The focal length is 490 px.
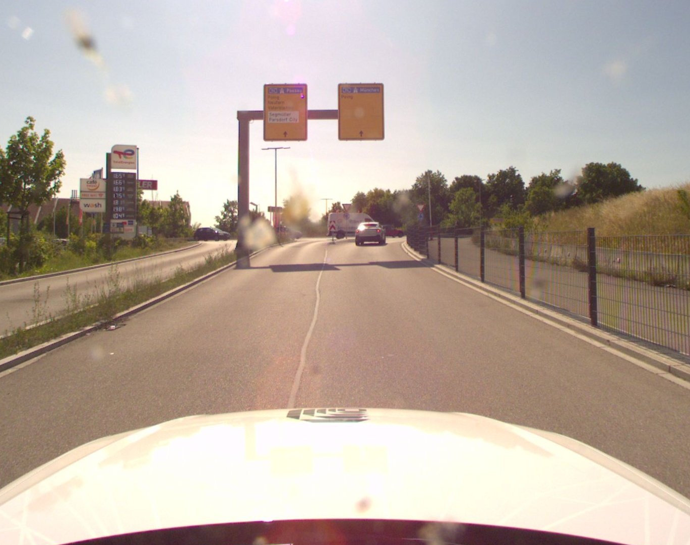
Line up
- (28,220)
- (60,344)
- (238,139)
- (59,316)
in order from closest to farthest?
(60,344) < (59,316) < (28,220) < (238,139)

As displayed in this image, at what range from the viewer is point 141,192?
32961 millimetres

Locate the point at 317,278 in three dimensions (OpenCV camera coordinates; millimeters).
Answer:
(-837, 144, 14190)

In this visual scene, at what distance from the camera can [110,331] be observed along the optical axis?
7.58m

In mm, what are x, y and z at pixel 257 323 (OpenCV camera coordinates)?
(-1438, 788, 7898)

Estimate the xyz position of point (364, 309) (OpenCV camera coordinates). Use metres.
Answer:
(0.32, 0.64, 9.04)

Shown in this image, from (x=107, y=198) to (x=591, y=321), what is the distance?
85.7 ft

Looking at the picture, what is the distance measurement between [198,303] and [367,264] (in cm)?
912

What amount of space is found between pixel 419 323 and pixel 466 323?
722mm

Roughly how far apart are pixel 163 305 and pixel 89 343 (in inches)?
133

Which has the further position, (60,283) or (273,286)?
(60,283)

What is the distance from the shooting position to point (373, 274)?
48.5 feet

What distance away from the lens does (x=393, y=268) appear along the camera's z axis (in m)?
16.5

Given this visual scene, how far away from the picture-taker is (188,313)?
903 centimetres

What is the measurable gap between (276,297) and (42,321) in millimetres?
4396

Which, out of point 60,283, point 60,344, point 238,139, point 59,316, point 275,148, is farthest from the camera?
point 275,148

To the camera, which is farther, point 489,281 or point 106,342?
point 489,281

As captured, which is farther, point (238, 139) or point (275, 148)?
point (275, 148)

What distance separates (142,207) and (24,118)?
15564 millimetres

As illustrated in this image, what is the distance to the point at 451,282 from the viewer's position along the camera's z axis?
12462 millimetres

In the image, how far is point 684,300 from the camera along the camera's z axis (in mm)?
9891

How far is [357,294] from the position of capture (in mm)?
10803

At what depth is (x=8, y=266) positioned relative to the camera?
614 inches
